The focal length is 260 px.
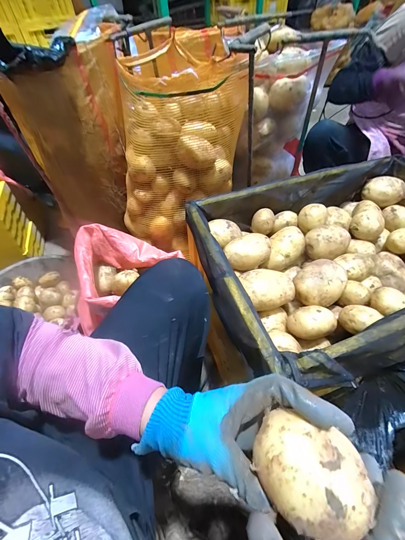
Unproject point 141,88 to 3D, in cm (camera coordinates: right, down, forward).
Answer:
(-15.3, -45.5, 64.6)

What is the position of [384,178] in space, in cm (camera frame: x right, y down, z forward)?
(49.3, -24.8, 69.9)

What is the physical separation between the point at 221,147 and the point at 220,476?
2.539 ft

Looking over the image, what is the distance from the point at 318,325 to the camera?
1.436 feet

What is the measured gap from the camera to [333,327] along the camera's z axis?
18.14 inches

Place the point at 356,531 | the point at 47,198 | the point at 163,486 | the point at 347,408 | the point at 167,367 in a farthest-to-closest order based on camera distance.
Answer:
the point at 47,198 → the point at 163,486 → the point at 347,408 → the point at 167,367 → the point at 356,531

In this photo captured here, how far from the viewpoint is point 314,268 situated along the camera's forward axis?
0.51 meters

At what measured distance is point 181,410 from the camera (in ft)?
0.81

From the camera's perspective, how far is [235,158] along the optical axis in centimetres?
79.7

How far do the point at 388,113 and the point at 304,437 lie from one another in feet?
4.16

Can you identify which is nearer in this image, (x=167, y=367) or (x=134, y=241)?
(x=167, y=367)

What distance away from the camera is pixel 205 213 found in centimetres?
59.6

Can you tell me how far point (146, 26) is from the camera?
2.429 ft

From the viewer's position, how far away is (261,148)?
29.96 inches

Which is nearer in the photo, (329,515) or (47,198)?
(329,515)

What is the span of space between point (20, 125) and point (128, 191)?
0.996 feet

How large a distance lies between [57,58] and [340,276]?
0.78m

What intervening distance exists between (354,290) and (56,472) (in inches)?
21.17

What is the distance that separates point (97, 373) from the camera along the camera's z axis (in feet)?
0.93

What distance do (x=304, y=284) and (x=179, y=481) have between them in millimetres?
548

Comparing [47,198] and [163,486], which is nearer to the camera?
[163,486]

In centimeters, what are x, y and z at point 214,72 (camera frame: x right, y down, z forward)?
(2.5, -40.8, 53.4)

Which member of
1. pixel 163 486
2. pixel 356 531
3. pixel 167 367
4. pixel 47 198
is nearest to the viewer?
pixel 356 531
